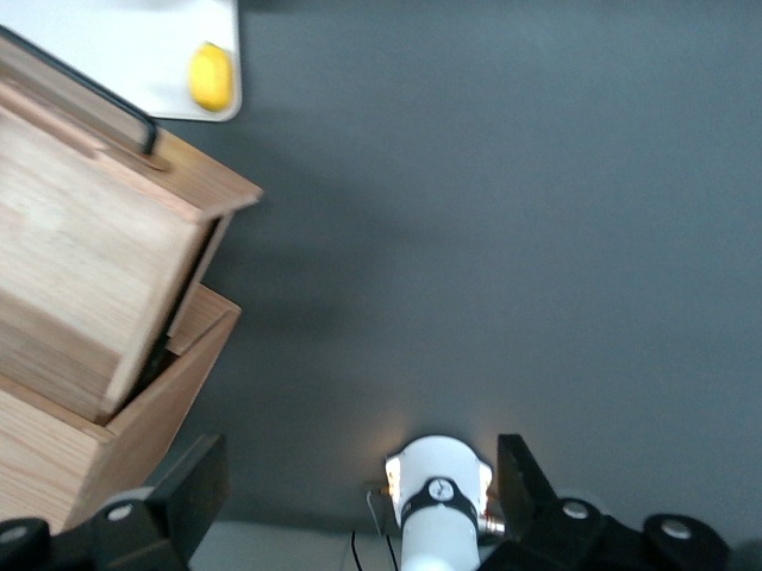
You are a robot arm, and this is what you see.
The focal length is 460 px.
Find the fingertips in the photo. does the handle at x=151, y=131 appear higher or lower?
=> higher
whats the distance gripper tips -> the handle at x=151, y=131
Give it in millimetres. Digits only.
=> 333
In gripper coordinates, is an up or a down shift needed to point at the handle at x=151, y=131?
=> up
